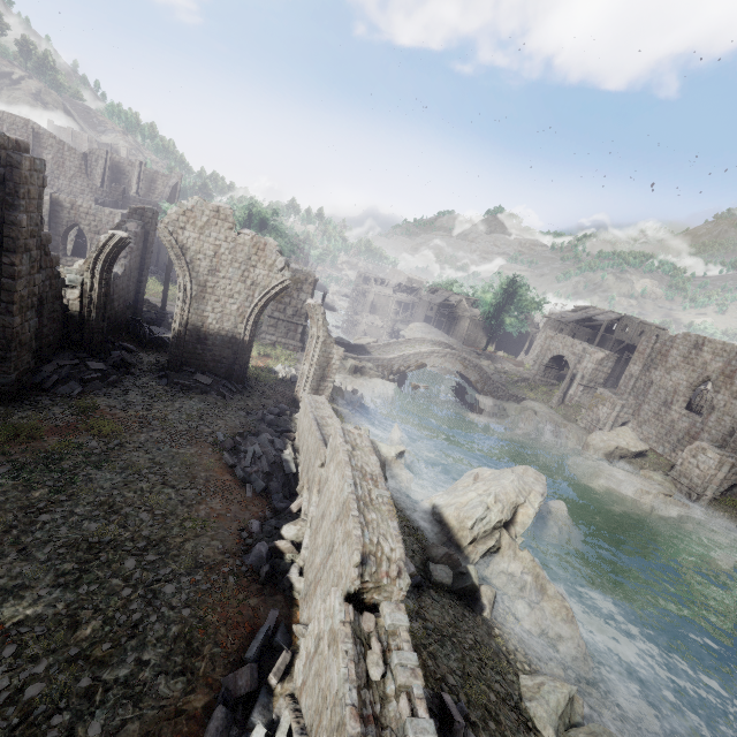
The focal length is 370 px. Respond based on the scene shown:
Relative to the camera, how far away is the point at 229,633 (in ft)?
20.5

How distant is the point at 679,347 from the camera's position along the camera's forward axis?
98.3 feet

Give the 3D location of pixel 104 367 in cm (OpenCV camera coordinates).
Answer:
(-1046, -2, 1459)

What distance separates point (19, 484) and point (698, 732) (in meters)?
19.0

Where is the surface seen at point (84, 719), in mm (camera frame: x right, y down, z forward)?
(-3644, 4501, 4730)

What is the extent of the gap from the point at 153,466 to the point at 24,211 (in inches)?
306

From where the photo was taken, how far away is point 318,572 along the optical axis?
6.66 m

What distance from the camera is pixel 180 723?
494cm

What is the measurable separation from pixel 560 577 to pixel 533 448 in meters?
14.8

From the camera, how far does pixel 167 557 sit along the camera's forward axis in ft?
24.2

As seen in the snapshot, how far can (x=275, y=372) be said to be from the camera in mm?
22344

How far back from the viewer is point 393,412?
92.9ft

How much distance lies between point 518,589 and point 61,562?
13.0 meters

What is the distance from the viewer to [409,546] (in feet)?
38.2

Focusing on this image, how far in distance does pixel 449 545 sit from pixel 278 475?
6.44 meters

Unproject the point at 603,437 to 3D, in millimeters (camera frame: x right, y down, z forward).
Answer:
(18513, 5386, 28969)

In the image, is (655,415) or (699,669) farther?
(655,415)

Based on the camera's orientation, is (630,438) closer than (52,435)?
No

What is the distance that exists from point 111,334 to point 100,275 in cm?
686

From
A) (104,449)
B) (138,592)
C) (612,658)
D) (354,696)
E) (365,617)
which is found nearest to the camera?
(354,696)

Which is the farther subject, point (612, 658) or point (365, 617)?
point (612, 658)

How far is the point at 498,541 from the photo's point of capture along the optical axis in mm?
12992

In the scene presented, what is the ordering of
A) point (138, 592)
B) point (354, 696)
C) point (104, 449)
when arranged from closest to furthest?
point (354, 696) < point (138, 592) < point (104, 449)
